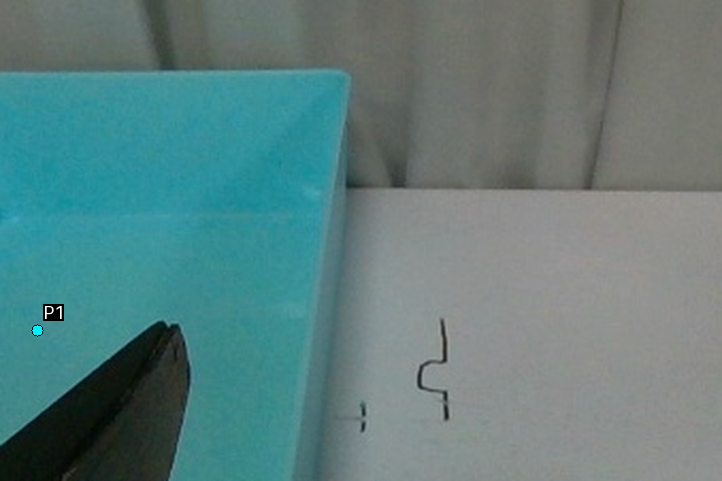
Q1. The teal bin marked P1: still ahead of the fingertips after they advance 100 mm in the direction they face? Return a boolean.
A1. true

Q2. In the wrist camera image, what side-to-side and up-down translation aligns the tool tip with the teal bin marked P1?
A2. left: 229 mm / down: 248 mm

